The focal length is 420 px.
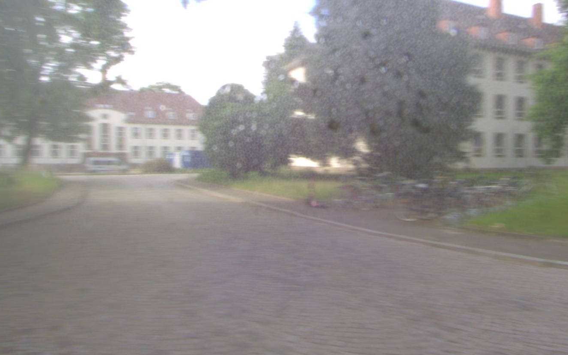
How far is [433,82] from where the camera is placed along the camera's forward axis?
22139mm

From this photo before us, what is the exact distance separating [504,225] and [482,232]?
507mm

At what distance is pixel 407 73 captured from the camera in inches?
753

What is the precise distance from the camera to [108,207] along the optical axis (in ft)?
49.7

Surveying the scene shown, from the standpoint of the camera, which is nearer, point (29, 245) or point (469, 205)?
point (29, 245)

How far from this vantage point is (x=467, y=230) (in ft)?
31.0

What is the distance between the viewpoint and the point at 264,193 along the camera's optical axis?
20.1m

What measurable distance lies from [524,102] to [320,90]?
29.4 metres

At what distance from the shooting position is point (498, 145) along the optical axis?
4016 cm

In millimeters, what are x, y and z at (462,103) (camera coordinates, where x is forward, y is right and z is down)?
(21702, 9431, -3751)

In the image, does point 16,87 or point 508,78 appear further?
point 508,78

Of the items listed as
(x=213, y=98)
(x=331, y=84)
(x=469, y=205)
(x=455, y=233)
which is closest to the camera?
(x=455, y=233)

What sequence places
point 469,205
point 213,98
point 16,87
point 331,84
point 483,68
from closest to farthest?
point 469,205, point 16,87, point 331,84, point 213,98, point 483,68

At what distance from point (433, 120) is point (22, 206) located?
739 inches

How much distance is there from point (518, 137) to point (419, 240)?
39366mm

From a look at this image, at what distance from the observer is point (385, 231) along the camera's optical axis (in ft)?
31.9

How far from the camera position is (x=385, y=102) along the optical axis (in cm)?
1892

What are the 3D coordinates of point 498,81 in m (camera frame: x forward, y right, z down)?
(38.70, 20.34, -8.68)

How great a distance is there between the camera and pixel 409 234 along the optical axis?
936 cm

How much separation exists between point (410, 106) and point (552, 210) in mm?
10398

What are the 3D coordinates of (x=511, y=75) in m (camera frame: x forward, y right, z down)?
(39.43, 22.00, -9.49)

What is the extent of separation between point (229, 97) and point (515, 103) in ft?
92.7

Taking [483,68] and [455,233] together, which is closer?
[455,233]
